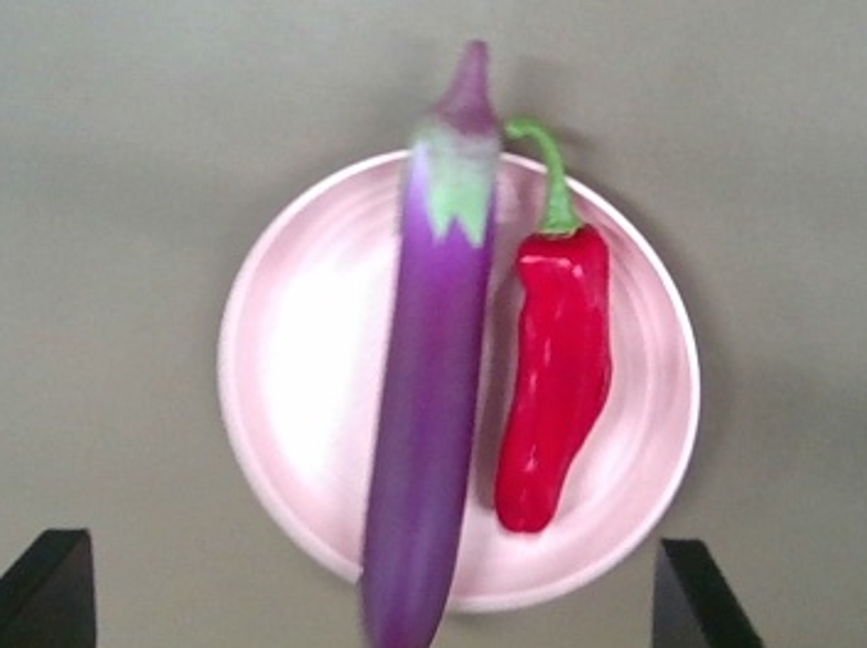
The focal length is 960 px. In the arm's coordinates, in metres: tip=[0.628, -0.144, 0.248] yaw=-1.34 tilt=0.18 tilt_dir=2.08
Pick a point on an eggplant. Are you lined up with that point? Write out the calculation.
Eggplant: at (440, 398)
Where the gripper would land: (510, 302)
Gap right in the image ≈ -0.023 m
Gap up in the image ≈ -0.027 m
Image right, in the arm's axes = (cos(yaw), sin(yaw)) = (cos(-1.34), sin(-1.34)) = (0.229, -0.973)
Image up, in the arm's axes = (-sin(yaw), cos(yaw)) = (0.973, 0.229)
Move = gap right × image right + gap up × image up = -0.023 × (0.229, -0.973) + (-0.027) × (0.973, 0.229) = (-0.032, 0.016) m
New position = tip + move = (0.628, -0.144) + (-0.032, 0.016) = (0.596, -0.128) m
Distance to move = √((-0.032)² + 0.016²) = 0.036 m
Lined up (within 0.02 m)? 0.036 ≥ 0.02, so no
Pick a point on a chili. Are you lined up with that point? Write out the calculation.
Chili: at (556, 374)
Where the gripper would land: (510, 302)
Gap right in the image ≈ 0.020 m
Gap up in the image ≈ -0.020 m
Image right, in the arm's axes = (cos(yaw), sin(yaw)) = (cos(-1.34), sin(-1.34)) = (0.229, -0.973)
Image up, in the arm's axes = (-sin(yaw), cos(yaw)) = (0.973, 0.229)
Move = gap right × image right + gap up × image up = 0.020 × (0.229, -0.973) + (-0.020) × (0.973, 0.229) = (-0.015, -0.024) m
New position = tip + move = (0.628, -0.144) + (-0.015, -0.024) = (0.613, -0.168) m
Distance to move = √((-0.015)² + (-0.024)²) = 0.028 m
Lined up (within 0.02 m)? 0.028 ≥ 0.02, so no
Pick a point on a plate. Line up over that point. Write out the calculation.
Plate: at (308, 374)
Where the gripper would land: (510, 302)
Gap right in the image ≈ -0.090 m
Gap up in the image ≈ -0.033 m
Image right, in the arm's axes = (cos(yaw), sin(yaw)) = (cos(-1.34), sin(-1.34)) = (0.229, -0.973)
Image up, in the arm's axes = (-sin(yaw), cos(yaw)) = (0.973, 0.229)
Move = gap right × image right + gap up × image up = -0.090 × (0.229, -0.973) + (-0.033) × (0.973, 0.229) = (-0.053, 0.080) m
New position = tip + move = (0.628, -0.144) + (-0.053, 0.080) = (0.575, -0.064) m
Distance to move = √((-0.053)² + 0.080²) = 0.096 m
Already lined up (within 0.02 m)? 0.096 ≥ 0.02, so no
